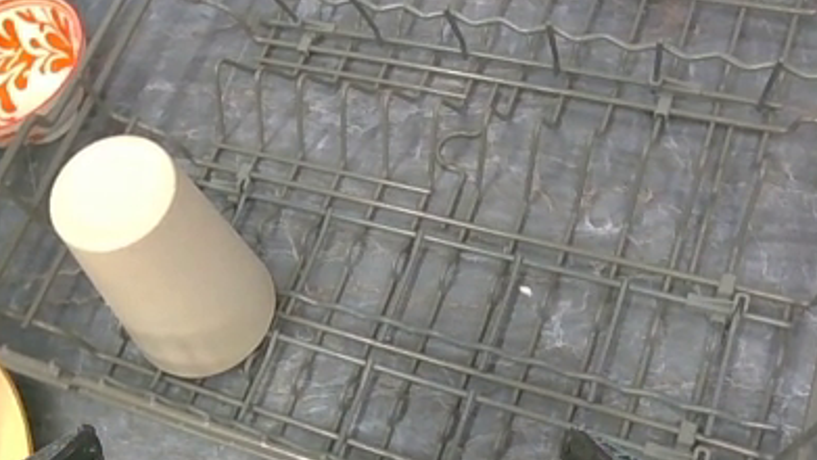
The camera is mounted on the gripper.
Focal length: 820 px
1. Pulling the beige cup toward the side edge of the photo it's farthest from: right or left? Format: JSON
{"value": "right"}
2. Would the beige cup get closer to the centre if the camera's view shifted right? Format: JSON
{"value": "no"}
